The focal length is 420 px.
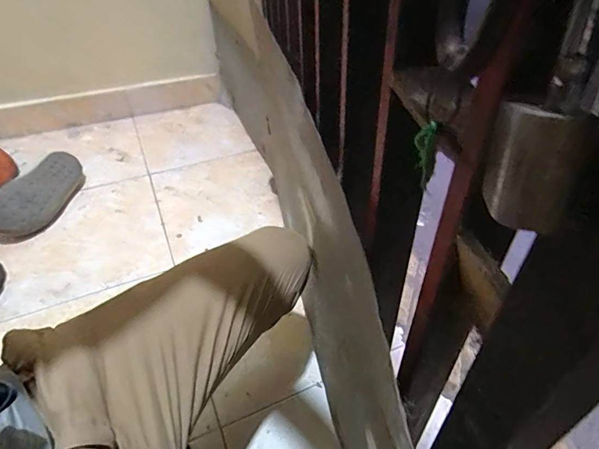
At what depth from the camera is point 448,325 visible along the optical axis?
23.7cm

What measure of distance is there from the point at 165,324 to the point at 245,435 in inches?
12.51

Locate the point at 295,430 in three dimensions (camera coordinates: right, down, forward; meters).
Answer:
(-0.006, 0.357, 0.723)

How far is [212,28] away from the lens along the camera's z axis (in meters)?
1.441

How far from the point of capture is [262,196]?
3.919ft

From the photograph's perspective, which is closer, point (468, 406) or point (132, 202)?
point (468, 406)

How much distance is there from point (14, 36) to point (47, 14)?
0.121 meters

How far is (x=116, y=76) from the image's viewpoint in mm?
1496

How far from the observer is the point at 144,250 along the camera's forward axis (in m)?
1.063

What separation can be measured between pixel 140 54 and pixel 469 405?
62.13 inches

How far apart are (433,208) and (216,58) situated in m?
1.416

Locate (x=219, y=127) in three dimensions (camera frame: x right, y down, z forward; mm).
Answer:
(-275, -341, 1493)

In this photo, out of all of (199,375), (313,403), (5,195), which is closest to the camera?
(199,375)

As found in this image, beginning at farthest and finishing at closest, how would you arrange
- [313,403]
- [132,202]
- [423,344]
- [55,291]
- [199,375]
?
[132,202] > [55,291] > [313,403] > [199,375] > [423,344]

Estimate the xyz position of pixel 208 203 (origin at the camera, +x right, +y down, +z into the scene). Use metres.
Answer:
(-0.250, -0.060, 1.188)

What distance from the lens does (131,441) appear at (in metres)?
0.422

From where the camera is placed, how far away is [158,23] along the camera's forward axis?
143.6 cm

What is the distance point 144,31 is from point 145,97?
0.769 ft

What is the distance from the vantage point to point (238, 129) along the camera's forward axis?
1.482 m

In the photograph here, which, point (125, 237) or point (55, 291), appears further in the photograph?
point (125, 237)

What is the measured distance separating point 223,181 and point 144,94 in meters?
0.599

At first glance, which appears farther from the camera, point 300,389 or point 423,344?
point 300,389

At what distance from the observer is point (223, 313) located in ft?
1.852
